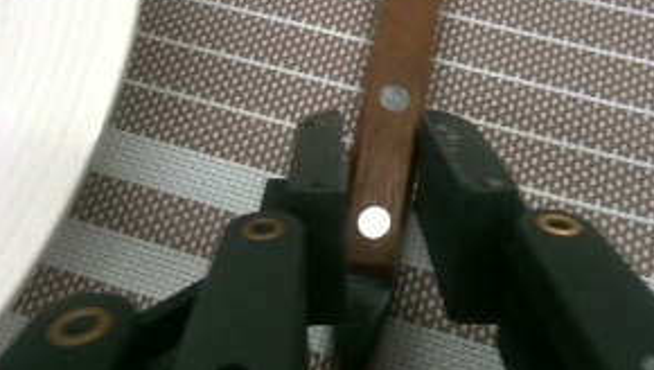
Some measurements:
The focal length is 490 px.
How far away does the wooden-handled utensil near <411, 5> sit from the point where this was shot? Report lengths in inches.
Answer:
4.2in
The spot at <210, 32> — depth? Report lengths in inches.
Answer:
4.8in
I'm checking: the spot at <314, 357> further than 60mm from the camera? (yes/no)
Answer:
yes
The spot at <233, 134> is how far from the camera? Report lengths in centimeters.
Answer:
11.6cm
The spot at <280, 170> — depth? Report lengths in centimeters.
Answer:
11.4cm
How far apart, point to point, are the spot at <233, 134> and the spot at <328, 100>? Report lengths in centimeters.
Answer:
2.4cm
